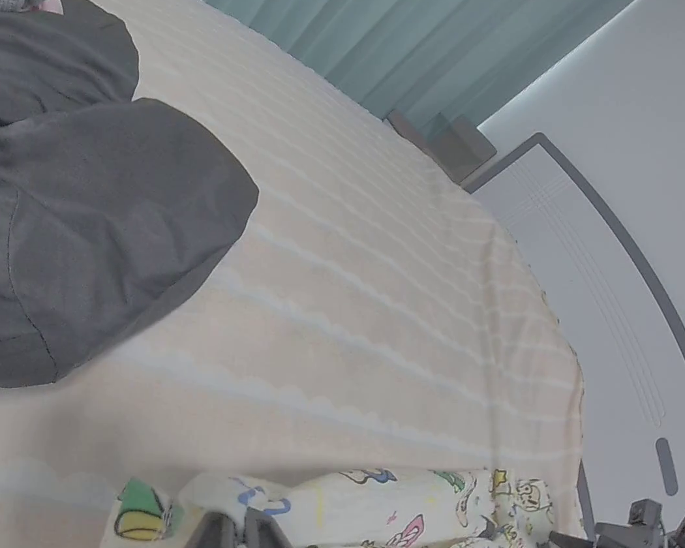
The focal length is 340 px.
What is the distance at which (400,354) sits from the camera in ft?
1.17

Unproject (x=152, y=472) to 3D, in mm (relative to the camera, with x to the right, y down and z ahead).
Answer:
(-86, 93, 124)

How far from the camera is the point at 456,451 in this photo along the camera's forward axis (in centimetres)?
34.8

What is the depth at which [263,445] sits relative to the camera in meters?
0.18

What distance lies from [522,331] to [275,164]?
628 millimetres

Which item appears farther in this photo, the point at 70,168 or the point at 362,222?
the point at 362,222

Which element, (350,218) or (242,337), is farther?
(350,218)

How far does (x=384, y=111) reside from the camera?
1.59 meters

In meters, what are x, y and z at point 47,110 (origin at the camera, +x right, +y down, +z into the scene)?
(-0.153, -0.102, 0.136)

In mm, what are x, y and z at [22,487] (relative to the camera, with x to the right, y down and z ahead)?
(-125, 84, 77)

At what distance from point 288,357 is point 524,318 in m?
0.70

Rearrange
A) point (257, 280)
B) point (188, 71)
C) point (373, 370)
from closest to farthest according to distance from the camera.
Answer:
1. point (257, 280)
2. point (373, 370)
3. point (188, 71)

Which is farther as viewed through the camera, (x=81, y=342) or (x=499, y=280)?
(x=499, y=280)

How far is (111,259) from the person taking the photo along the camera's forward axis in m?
0.14

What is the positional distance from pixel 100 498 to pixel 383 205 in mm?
588

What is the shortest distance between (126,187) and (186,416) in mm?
137

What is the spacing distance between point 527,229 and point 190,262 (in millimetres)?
1357

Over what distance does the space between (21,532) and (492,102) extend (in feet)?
6.64

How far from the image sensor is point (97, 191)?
0.494 feet

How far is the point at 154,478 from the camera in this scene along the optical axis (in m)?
0.12

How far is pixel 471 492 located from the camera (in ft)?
0.87

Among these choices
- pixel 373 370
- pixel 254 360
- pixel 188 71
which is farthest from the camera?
pixel 188 71

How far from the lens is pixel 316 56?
1.31 m
